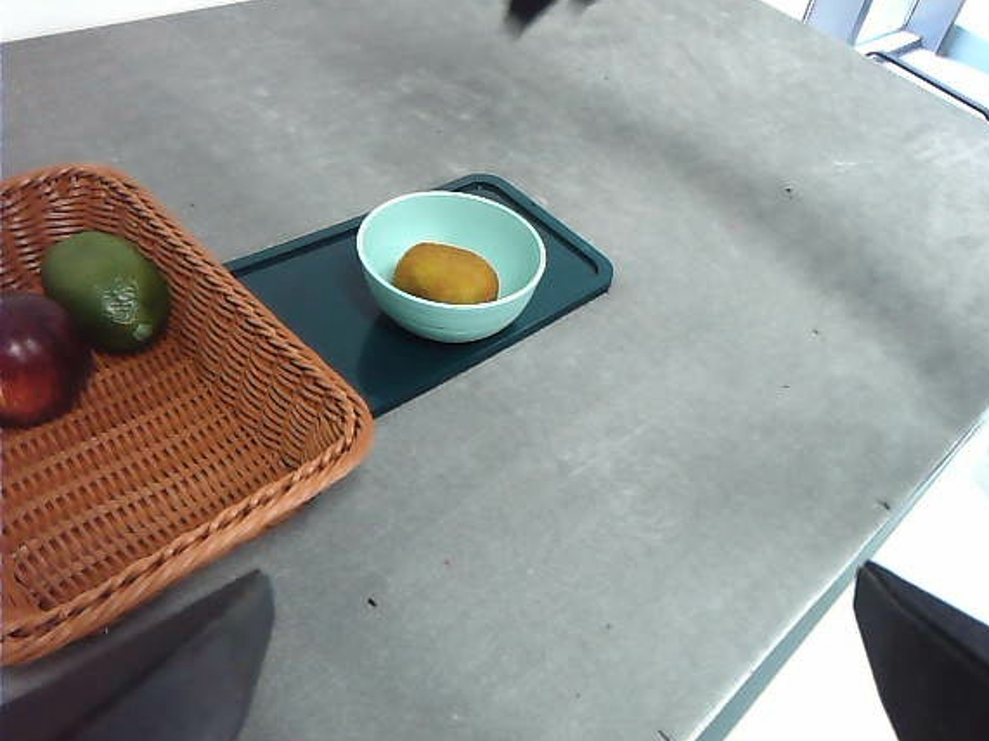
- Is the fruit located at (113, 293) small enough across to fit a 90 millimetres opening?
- Yes
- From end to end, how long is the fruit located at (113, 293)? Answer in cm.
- 7.4 centimetres
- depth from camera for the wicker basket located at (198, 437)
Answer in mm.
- 435 millimetres
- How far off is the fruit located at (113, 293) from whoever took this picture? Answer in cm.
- 42.7 centimetres
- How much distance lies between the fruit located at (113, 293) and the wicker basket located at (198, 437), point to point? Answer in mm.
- 89 millimetres
